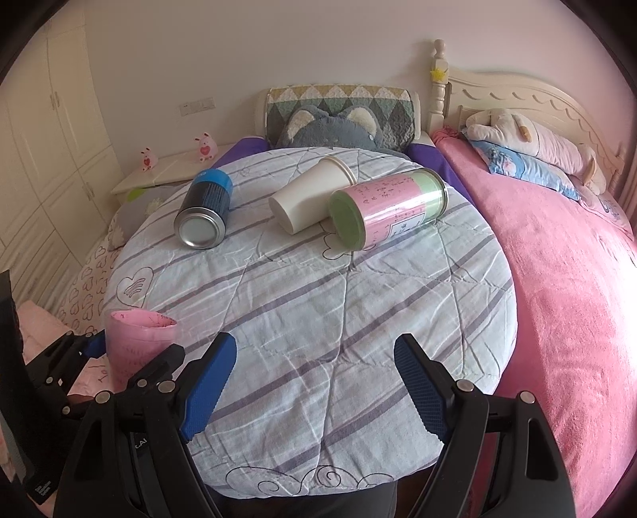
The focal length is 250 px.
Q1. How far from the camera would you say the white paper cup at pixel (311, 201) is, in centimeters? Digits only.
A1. 26.5

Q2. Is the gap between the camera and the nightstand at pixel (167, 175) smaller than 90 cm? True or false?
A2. false

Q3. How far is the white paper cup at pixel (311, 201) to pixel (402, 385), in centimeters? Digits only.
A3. 20.5

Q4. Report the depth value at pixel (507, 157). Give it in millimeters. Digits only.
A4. 703

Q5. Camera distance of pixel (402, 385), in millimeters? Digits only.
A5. 164

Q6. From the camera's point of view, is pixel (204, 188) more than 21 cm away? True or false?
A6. true

